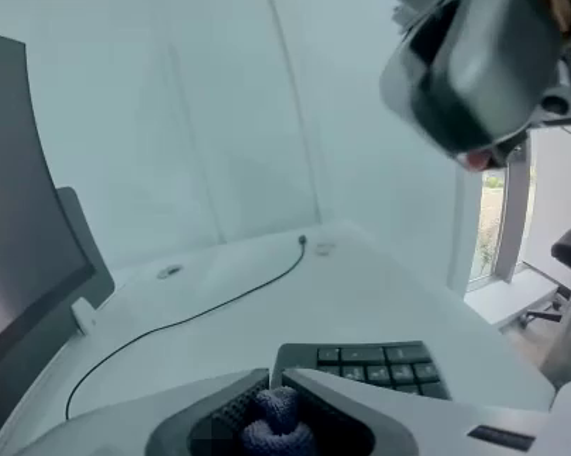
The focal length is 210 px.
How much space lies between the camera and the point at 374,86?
1.747ft

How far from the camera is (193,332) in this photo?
0.241m

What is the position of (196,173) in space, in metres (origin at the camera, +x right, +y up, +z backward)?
(-0.235, 0.152, -0.546)

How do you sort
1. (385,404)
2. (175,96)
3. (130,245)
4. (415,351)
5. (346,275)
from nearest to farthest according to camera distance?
(385,404) < (415,351) < (346,275) < (175,96) < (130,245)

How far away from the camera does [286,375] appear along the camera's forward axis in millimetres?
91

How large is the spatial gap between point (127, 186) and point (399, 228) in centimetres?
82.1

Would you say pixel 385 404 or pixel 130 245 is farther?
pixel 130 245

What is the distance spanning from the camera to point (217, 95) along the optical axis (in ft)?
1.664

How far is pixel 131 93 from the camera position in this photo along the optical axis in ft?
1.548

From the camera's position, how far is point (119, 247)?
56.1cm

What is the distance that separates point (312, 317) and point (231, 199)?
0.420 metres

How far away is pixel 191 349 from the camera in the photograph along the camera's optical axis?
0.211 metres

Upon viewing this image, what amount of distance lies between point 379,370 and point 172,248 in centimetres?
61.0

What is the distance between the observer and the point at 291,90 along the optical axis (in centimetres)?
52.3

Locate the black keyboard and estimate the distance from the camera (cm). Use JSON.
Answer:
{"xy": [382, 368], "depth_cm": 13.8}

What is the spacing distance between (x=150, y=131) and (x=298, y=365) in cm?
64.3

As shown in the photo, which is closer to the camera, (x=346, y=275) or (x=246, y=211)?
(x=346, y=275)

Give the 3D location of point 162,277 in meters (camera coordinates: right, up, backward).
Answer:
(-0.279, -0.107, -0.428)
